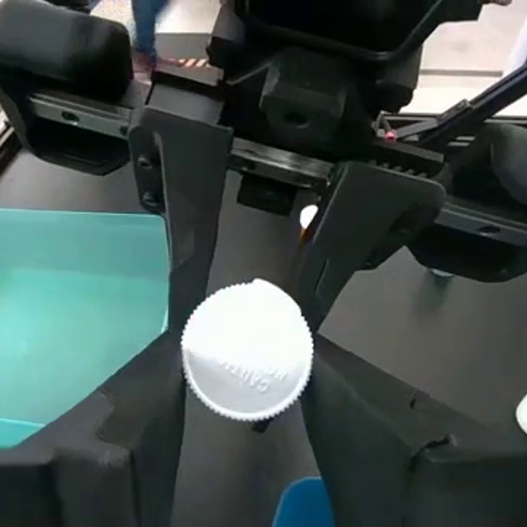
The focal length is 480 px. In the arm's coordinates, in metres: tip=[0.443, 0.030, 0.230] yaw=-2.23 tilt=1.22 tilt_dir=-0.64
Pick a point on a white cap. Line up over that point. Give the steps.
White cap: pixel (249, 352)
Going straight down, the gripper lands at: (244, 350)
Gap right in the picture ≈ 0.000 m
Gap up in the picture ≈ -0.013 m
Picture right, in the arm's axes = (cos(yaw), sin(yaw)) = (cos(-2.23), sin(-2.23)) = (-0.612, -0.790)
Picture up, in the arm's axes = (-sin(yaw), cos(yaw)) = (0.790, -0.612)
Move = gap right × picture right + gap up × picture up = 0.000 × (-0.612, -0.790) + (-0.013) × (0.790, -0.612) = (-0.010, 0.008) m
Target = tip + move = (0.443, 0.030) + (-0.010, 0.008) = (0.433, 0.038) m
Length of the move = √((-0.010)² + 0.008²) = 0.013 m
Lined up already (within 0.02 m)? 0.013 < 0.02, so yes
